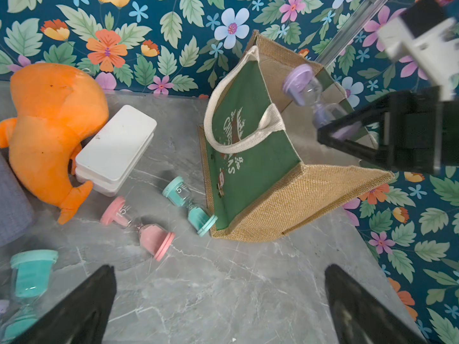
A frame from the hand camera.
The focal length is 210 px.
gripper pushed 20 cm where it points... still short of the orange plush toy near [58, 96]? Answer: yes
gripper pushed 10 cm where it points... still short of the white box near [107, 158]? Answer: yes
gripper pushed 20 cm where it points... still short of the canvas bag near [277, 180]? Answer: no
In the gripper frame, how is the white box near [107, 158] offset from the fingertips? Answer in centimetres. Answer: Measured from the fingertips in the gripper frame, the white box near [107, 158] lies 17.4 cm left, 6.4 cm down and 22.2 cm forward.
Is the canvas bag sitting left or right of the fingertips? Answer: Going by the photo, right.
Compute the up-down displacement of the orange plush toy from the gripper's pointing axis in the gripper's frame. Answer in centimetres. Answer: Estimate: 2.0 cm up.
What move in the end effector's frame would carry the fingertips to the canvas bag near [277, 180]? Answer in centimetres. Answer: Shift 6.7 cm right, 6.0 cm down and 16.2 cm forward.
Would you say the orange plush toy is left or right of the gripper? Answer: From what I can see, left.
